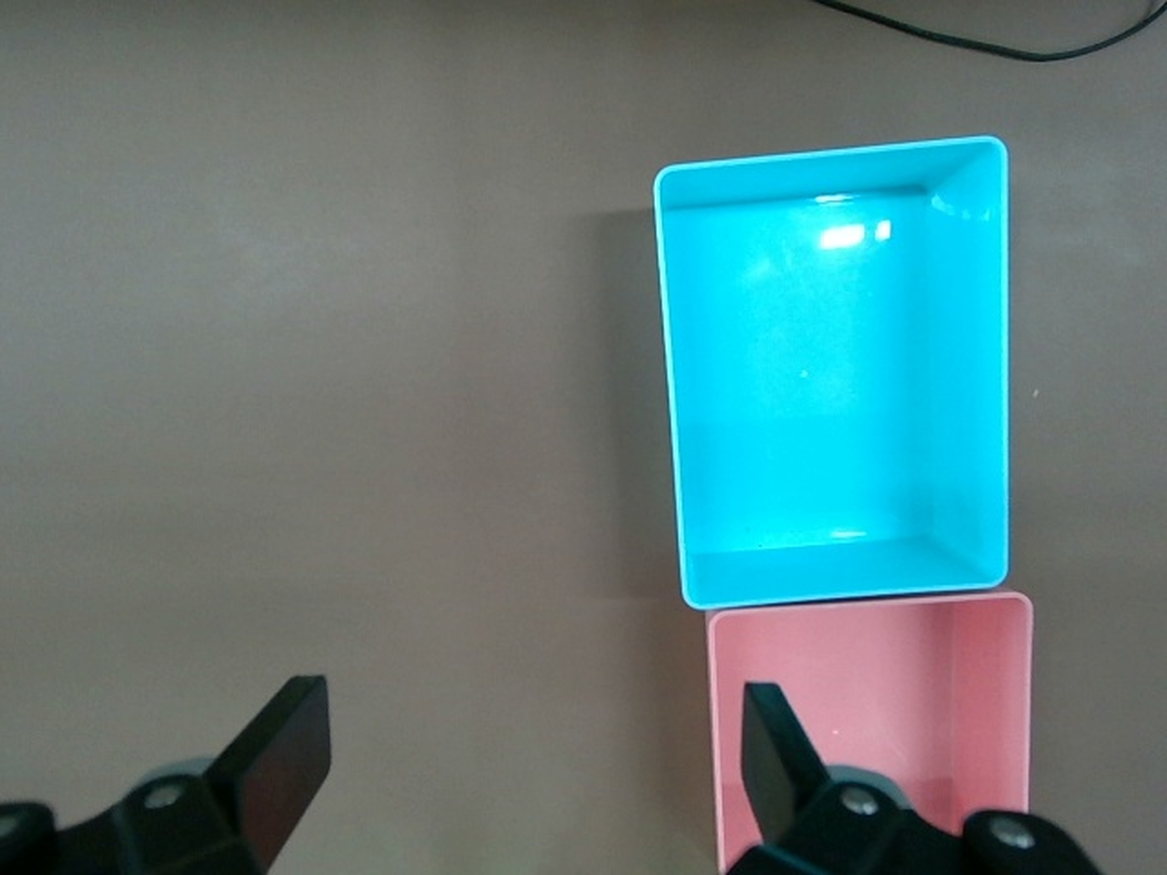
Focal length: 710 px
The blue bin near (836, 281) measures 25.2 cm across.
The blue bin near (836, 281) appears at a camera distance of 58.8 cm.
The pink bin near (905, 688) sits 63.4 cm from the camera.
